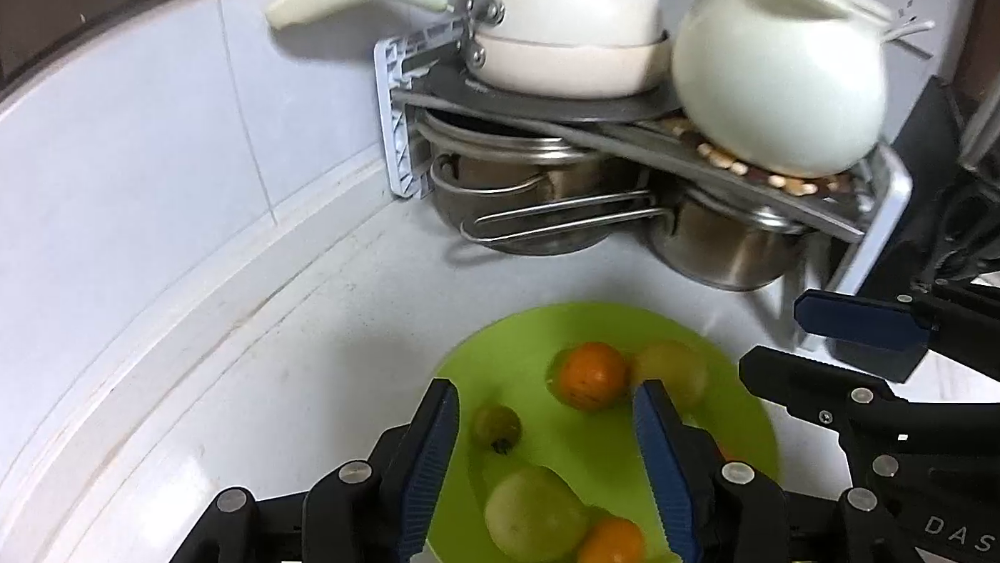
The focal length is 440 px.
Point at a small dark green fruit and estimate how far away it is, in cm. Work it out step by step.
Position in the image: (497, 426)
Endpoints: (472, 429), (522, 429)
Size in the image = 522 − 472 = 50 px
Real size ≈ 2.8 cm
Distance from the camera = focal length × real size / size in the image = 440 × 2.8 / 50 = 24.6 cm
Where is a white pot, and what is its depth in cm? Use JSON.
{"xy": [569, 22], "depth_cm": 26.3}
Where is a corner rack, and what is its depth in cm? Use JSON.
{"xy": [741, 181], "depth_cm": 25.1}
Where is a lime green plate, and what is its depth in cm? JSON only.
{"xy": [508, 358], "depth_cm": 28.5}
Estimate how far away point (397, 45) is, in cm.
31.7
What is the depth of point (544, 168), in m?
0.309
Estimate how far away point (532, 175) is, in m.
0.311
